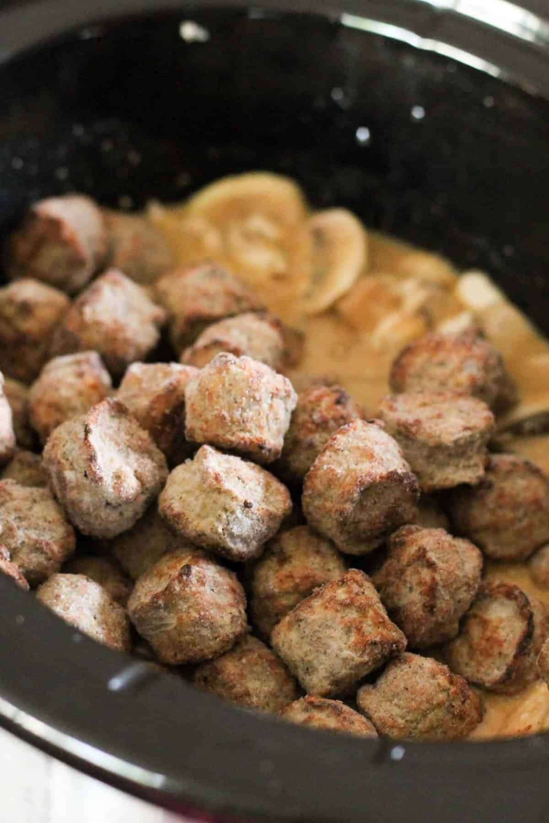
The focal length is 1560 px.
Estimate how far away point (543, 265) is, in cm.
43.4
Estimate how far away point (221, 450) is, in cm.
34.0
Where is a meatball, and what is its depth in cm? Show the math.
Pixel: (104, 468)
Endpoints: (94, 406), (115, 534)
Size in pixels = sqrt((115 - 94)^2 + (534 - 406)^2) = 130 px
Actual size: about 2.8 cm
Distance from the camera = focal length * actual size / size in pixels = 1560 * 2.8 / 130 = 33.6 cm
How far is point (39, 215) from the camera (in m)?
0.422
